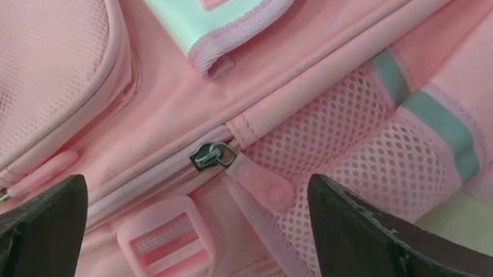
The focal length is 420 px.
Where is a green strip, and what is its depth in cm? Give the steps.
Pixel: (426, 108)
Opposite edges: (416, 93), (477, 170)
Span in the image = √((477 - 416)² + (170 - 93)²) = 98 px
Actual span ≈ 4.0 cm
Depth = focal length · actual span / span in the image = 420 · 4.0 / 98 = 17.1 cm
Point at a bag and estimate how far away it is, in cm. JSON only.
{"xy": [202, 47], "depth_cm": 16.0}
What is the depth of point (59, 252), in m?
0.118
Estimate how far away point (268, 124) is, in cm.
16.7
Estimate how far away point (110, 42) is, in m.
0.163
